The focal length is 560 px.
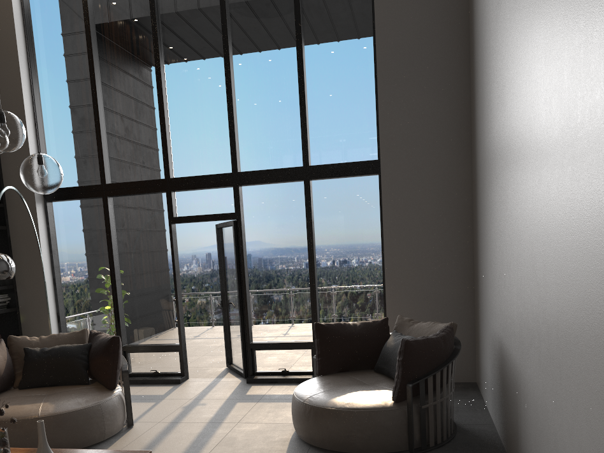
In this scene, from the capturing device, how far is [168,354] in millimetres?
6986

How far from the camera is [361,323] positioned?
17.3 feet

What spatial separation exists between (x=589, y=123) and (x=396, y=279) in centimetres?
423

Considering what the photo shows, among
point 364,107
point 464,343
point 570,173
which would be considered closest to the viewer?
point 570,173

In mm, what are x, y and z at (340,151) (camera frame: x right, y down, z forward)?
(442, -847, 6630)

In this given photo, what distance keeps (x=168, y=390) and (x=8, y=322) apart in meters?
2.44

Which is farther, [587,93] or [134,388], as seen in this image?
[134,388]

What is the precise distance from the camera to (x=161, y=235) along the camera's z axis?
23.1ft

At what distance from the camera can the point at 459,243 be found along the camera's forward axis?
6.08 metres

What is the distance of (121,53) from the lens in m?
7.18

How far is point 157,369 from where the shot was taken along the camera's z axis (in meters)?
7.01

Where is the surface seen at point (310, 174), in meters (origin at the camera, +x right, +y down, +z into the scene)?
(0.10, -0.59, 6.59)

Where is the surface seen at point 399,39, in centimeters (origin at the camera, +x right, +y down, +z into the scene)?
(102, -193, 626)

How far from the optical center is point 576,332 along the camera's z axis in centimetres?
220

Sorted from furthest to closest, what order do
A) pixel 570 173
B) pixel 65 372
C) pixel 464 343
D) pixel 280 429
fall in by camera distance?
1. pixel 464 343
2. pixel 65 372
3. pixel 280 429
4. pixel 570 173

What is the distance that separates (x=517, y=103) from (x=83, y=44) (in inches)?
224

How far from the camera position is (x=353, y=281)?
6565mm

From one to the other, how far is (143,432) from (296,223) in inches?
117

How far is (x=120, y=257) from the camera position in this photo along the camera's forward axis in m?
7.16

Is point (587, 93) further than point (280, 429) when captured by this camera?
No

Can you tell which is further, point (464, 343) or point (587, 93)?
point (464, 343)

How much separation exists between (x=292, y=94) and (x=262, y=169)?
2.98 ft

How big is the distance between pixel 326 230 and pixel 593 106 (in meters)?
4.69
